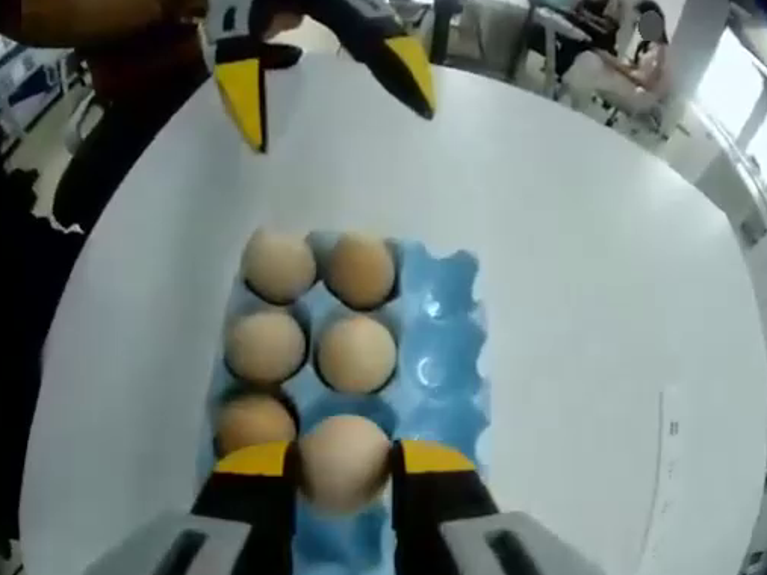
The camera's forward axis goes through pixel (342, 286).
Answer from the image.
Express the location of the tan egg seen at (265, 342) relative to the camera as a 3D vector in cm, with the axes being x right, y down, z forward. [-3.6, 2.3, 14.4]
